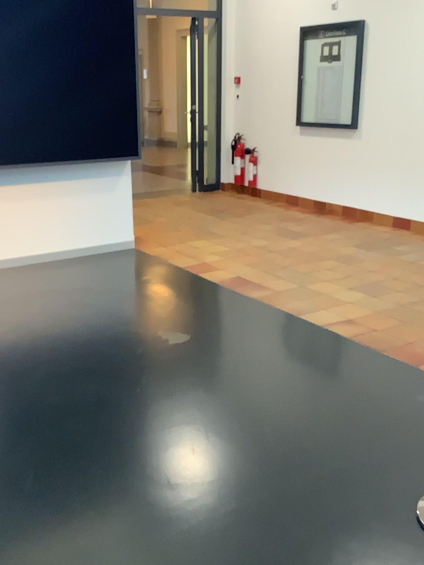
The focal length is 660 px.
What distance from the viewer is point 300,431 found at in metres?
3.00

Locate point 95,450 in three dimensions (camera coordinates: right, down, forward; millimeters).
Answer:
(-499, 724, 2826)

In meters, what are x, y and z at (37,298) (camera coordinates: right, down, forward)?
(-1.25, 0.12, 4.70)

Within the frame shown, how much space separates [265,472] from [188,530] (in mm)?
481

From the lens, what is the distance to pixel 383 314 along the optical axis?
4.51 metres

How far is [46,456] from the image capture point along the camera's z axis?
109 inches

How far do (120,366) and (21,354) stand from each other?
0.62 metres

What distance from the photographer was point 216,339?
405cm

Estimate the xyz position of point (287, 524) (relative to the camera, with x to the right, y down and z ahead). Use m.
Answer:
(0.27, 0.86, 2.37)

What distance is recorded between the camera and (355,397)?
131 inches

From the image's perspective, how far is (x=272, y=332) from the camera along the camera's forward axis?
4.16 metres

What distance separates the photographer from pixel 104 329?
4.16 meters

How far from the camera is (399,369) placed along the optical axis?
12.0ft

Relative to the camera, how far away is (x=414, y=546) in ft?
7.46
